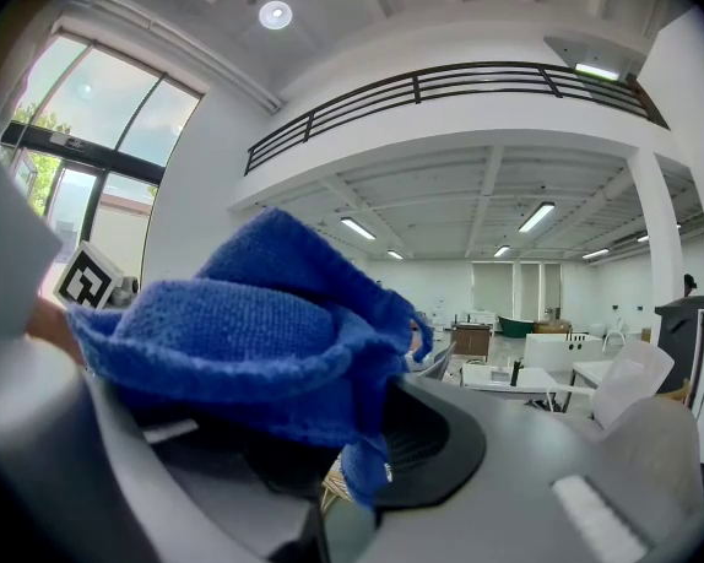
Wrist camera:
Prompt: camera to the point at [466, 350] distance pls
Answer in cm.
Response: Estimated at 308.6 cm.

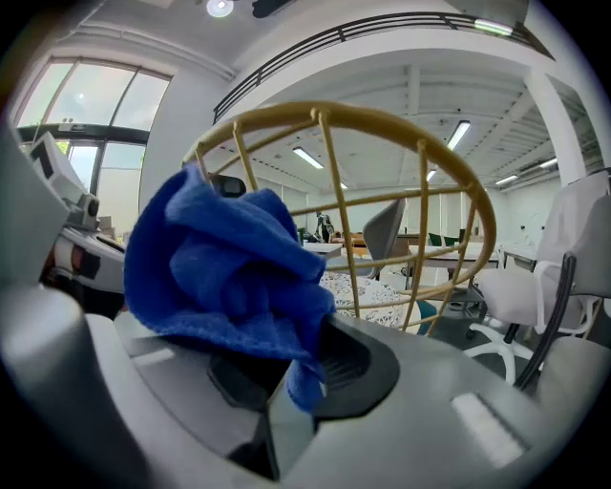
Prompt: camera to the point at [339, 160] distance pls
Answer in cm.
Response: Estimated at 370.3 cm.

